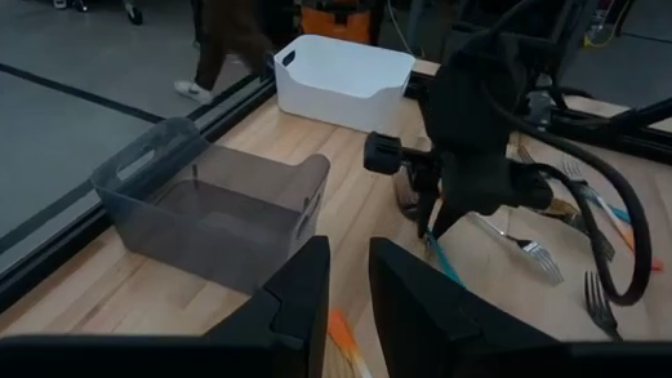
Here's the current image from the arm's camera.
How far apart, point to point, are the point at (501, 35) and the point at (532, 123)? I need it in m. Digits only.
0.419
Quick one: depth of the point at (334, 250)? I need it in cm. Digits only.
43.4
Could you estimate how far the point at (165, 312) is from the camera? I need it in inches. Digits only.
14.0
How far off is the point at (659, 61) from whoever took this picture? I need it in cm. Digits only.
344.9
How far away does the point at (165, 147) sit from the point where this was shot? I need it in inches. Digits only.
17.5
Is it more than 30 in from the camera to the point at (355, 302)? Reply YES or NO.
NO
